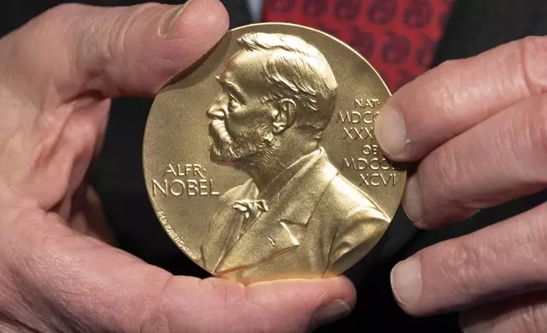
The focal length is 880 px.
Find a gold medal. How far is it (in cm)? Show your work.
Position in the image: (273, 155)
Edge pixels: (267, 23), (278, 278)
Size in the image = √((278 - 267)² + (278 - 23)²) = 255 px
Actual size ≈ 6.4 cm
Distance from the camera = focal length · actual size / size in the image = 880 · 6.4 / 255 = 22.1 cm
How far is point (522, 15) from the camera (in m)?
0.283
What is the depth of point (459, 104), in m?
0.205
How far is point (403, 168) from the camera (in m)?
0.220
